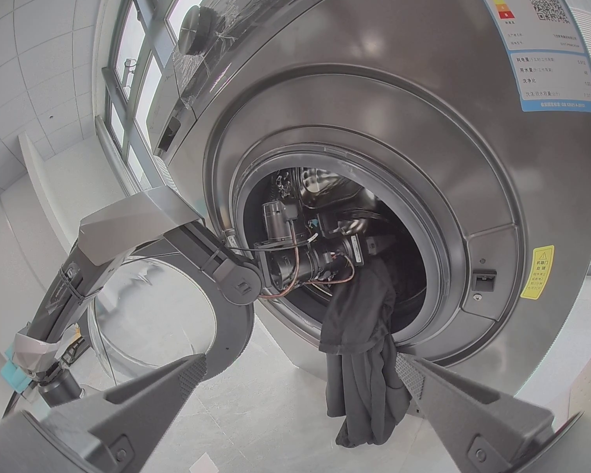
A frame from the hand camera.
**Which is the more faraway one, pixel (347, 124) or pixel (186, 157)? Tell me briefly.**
When pixel (347, 124) and pixel (186, 157) are compared by camera distance, the farther is pixel (186, 157).

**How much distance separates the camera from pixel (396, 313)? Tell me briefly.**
Pixel (396, 313) has a depth from the camera of 11.6 inches.

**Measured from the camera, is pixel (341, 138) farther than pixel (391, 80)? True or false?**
True.

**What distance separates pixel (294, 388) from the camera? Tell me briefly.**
The camera sees pixel (294, 388) at a depth of 21.8 inches.

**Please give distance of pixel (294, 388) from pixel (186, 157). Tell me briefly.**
The 3D distance between pixel (294, 388) and pixel (186, 157) comes to 27.4 inches.

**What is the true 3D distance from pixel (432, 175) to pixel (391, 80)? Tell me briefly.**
Pixel (432, 175) and pixel (391, 80) sit about 2.9 inches from each other.

